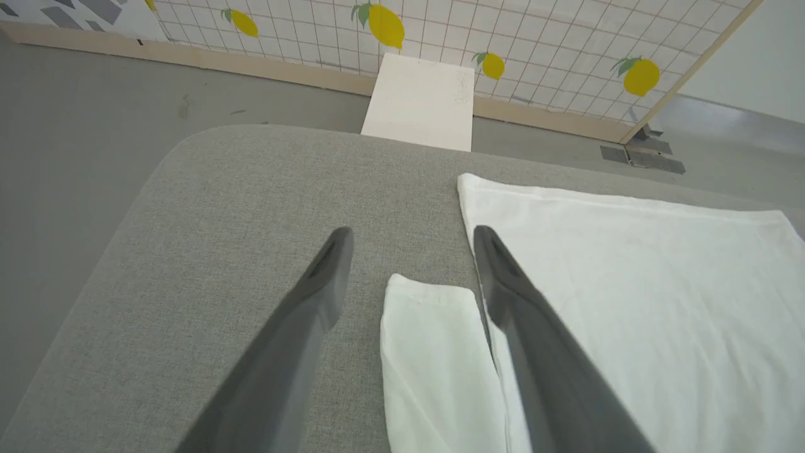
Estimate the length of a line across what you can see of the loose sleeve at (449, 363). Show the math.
Actual size ≈ 7.6 cm
Edge pixels: (382, 363), (492, 363)
Size in the image = 492 − 382 = 110 px
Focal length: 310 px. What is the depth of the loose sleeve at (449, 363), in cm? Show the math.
Distance = focal length × actual size / size in the image = 310 × 7.6 / 110 = 21.4 cm
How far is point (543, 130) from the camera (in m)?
0.872
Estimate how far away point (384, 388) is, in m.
0.200
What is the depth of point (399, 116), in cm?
64.7
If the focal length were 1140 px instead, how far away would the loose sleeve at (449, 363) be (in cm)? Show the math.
Distance = focal length × actual size / size in the image = 1140 × 7.6 / 110 = 78.8 cm
